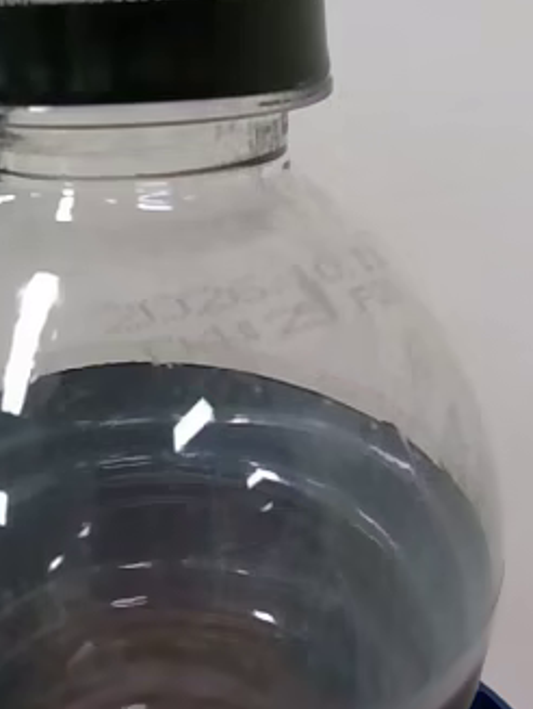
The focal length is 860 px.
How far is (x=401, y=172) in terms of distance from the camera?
1.177 feet

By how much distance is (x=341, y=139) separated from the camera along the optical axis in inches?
14.30

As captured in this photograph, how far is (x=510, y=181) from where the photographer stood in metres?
0.35

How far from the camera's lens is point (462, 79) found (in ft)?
1.12

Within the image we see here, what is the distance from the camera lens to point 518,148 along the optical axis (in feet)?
1.13

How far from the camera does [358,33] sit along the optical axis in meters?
0.35

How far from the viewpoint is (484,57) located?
339 millimetres

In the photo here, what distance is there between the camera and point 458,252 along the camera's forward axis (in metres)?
0.36

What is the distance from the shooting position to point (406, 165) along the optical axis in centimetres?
35.8
